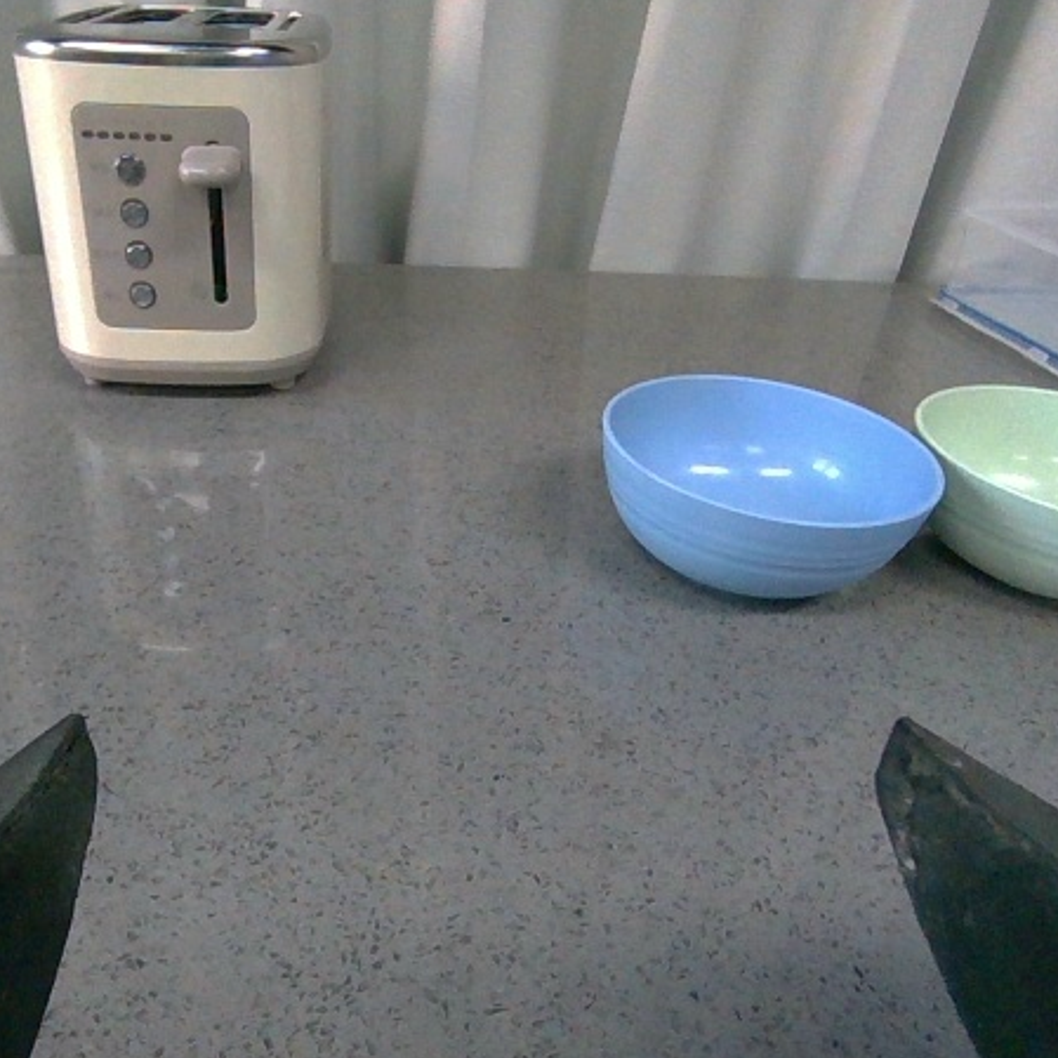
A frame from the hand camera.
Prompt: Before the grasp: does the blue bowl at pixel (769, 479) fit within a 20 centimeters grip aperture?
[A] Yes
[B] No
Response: [A] Yes

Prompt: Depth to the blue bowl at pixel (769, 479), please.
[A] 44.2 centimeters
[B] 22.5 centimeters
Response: [A] 44.2 centimeters

